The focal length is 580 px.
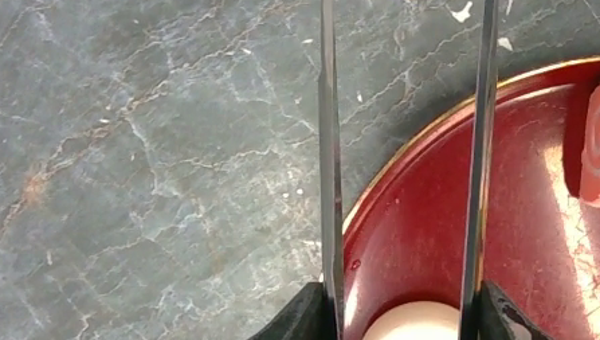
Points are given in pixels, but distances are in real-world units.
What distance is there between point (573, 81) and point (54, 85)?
0.828 ft

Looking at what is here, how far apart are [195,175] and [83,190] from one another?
5.8 cm

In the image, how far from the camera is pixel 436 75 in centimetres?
28.2

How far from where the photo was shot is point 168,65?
30.4cm

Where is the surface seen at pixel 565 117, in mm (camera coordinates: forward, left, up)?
(269, -129, 27)

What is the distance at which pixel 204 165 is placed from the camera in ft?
1.01

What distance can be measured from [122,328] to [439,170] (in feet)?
0.62

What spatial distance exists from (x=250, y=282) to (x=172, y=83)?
0.349ft

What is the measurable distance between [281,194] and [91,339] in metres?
0.13

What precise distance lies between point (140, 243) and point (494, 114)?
0.19 m

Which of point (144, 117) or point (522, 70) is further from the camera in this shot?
point (144, 117)

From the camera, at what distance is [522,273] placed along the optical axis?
0.920ft

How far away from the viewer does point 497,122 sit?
0.903ft

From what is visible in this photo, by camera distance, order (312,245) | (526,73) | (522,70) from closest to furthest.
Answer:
(526,73) < (522,70) < (312,245)

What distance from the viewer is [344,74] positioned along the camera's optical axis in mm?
290

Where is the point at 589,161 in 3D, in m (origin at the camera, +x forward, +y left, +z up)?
(0.260, -0.138, 0.005)

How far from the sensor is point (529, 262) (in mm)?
279

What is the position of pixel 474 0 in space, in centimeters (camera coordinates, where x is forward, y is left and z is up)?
(27.5, -8.3, 8.1)

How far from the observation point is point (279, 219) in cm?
30.3

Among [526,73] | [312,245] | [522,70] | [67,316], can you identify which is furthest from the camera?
[67,316]

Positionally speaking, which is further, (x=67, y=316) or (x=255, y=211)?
(x=67, y=316)

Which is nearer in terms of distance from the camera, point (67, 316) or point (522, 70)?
point (522, 70)

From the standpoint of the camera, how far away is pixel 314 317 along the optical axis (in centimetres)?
11.6
